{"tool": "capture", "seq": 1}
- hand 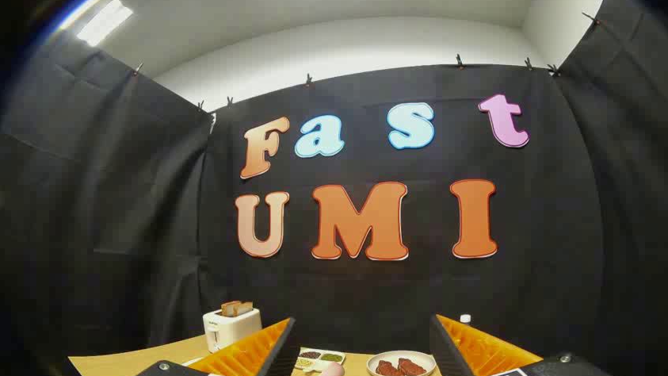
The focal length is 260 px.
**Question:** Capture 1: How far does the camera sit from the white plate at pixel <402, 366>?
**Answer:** 51.6 cm

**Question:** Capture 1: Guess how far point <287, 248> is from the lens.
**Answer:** 93.7 cm

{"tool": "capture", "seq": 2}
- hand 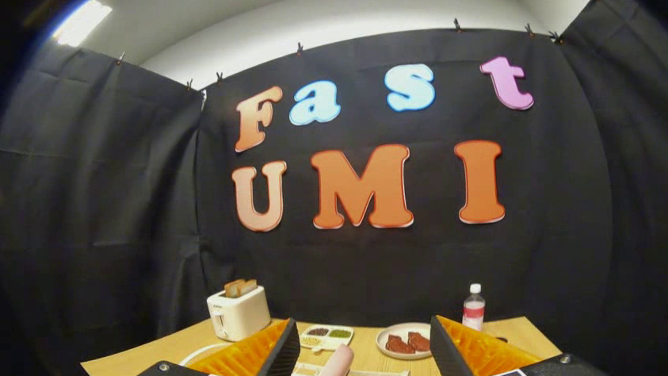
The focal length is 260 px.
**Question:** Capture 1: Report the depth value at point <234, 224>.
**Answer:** 106.3 cm

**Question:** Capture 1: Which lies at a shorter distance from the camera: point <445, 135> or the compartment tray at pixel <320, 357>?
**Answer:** the compartment tray at pixel <320, 357>

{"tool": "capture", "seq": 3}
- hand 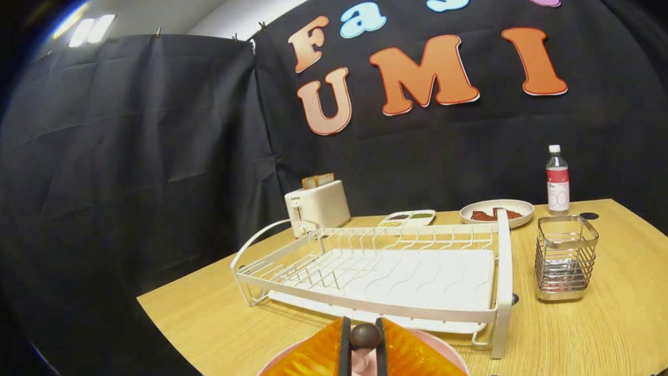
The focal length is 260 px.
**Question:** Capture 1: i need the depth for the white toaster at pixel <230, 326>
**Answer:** 59.1 cm

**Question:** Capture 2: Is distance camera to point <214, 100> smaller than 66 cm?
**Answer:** nope

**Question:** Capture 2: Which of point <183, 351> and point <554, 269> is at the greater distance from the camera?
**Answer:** point <554, 269>

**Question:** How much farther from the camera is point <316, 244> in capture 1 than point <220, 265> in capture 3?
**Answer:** 26.1 cm

